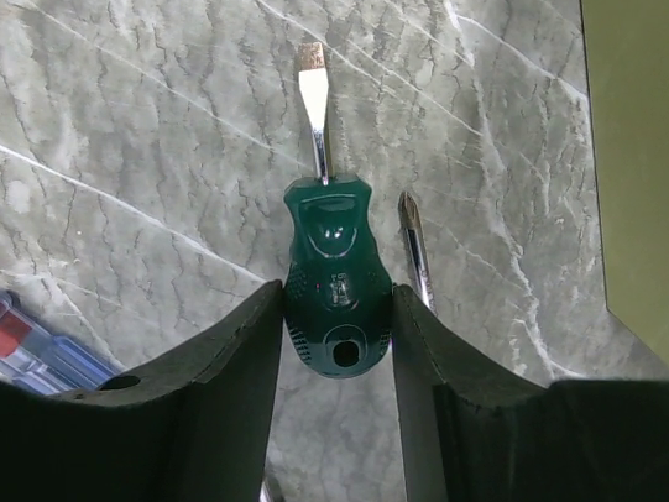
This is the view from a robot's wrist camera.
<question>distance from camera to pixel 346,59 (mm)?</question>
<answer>138 mm</answer>
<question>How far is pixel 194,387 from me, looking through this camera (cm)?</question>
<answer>7.2 cm</answer>
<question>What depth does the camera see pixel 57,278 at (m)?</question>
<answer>0.160 m</answer>
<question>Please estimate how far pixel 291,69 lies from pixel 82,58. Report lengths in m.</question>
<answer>0.057 m</answer>
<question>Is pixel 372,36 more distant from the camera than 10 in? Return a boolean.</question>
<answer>false</answer>
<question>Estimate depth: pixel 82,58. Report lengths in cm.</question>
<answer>13.3 cm</answer>
